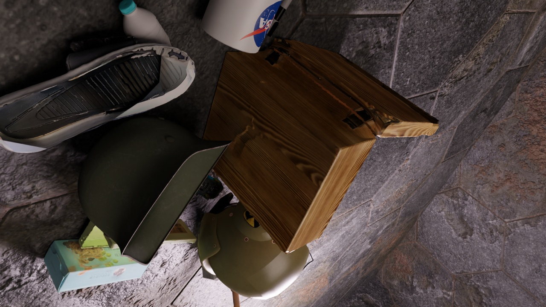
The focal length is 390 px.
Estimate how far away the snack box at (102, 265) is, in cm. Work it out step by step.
Opposite edges: (52, 281), (148, 264)
Physical size ~ 18.0 cm
Size in the image = sqrt((148 - 52)**2 + (281 - 264)**2) = 97 px
Depth = focal length * physical size / size in the image = 390 * 18.0 / 97 = 72.4 cm
